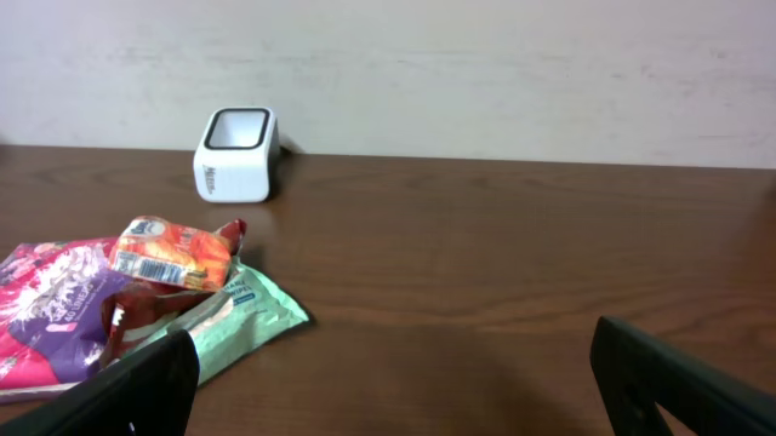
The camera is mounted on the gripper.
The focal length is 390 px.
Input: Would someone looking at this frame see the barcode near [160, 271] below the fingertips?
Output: Nope
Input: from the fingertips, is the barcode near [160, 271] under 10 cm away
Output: Nope
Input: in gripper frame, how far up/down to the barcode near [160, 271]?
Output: Down by 7.0 cm
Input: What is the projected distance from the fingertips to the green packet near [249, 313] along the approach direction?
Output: Approximately 14.9 cm
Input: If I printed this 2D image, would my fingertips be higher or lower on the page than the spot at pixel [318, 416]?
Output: Higher
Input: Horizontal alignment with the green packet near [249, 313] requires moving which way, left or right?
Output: Left
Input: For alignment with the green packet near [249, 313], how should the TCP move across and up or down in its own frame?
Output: Left by 9.5 cm / down by 10.4 cm
